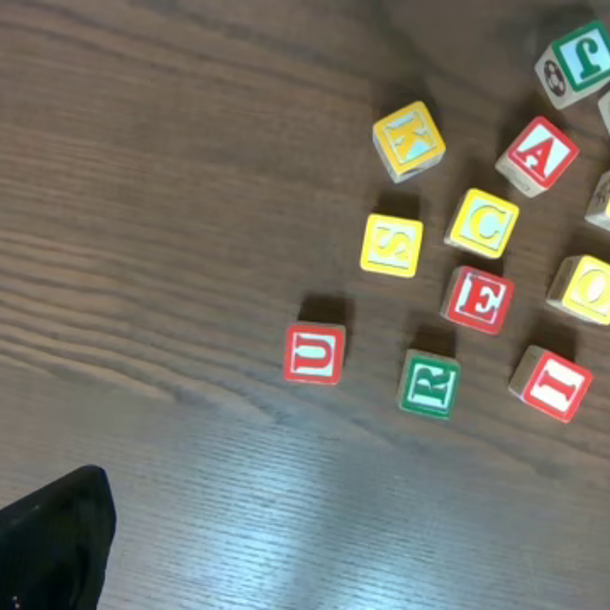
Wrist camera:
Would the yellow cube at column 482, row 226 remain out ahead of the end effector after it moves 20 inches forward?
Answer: Nope.
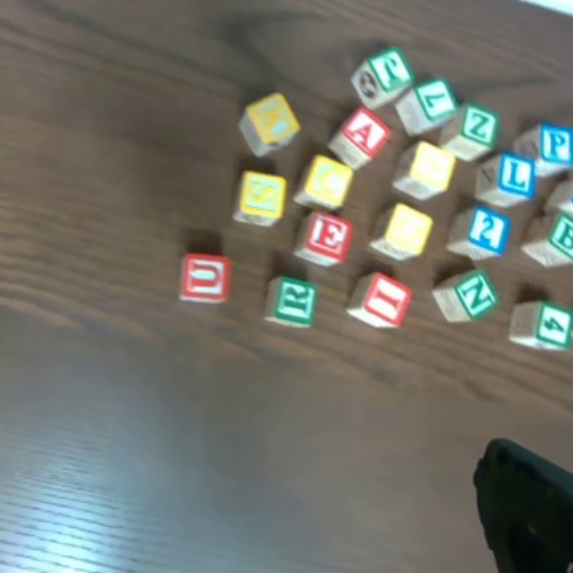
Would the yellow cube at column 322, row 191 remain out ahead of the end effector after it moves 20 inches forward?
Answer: Nope.
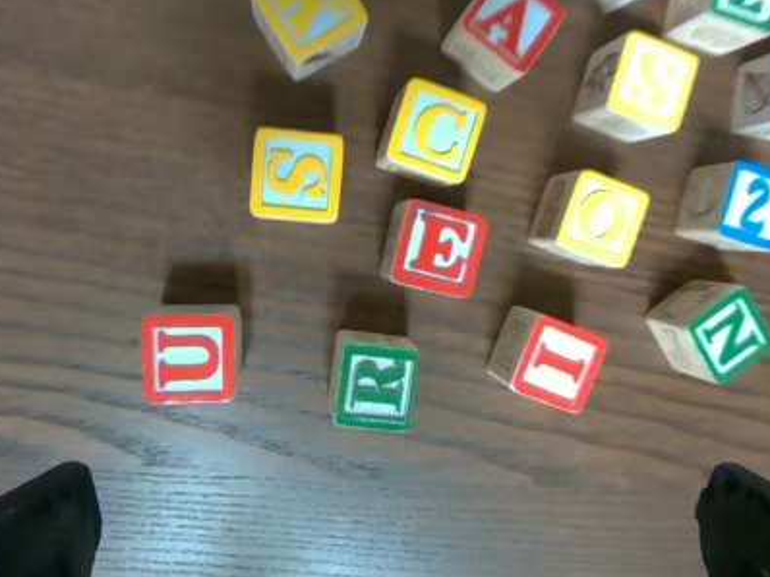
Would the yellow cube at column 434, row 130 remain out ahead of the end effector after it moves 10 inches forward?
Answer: Nope.
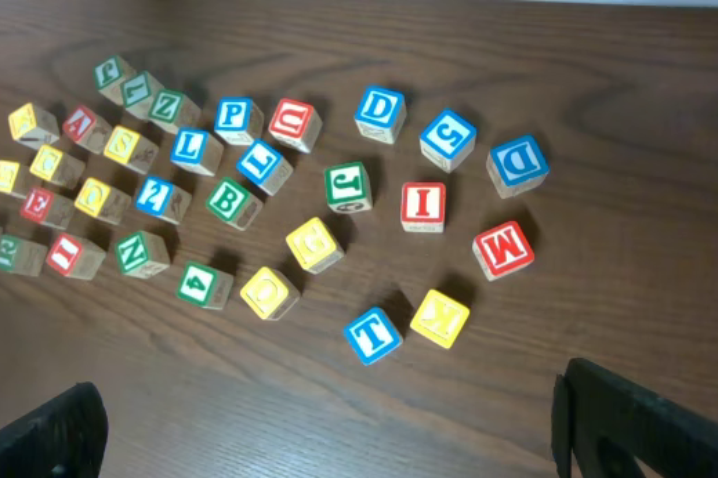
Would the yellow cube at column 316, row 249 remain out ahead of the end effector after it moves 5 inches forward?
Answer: Yep.
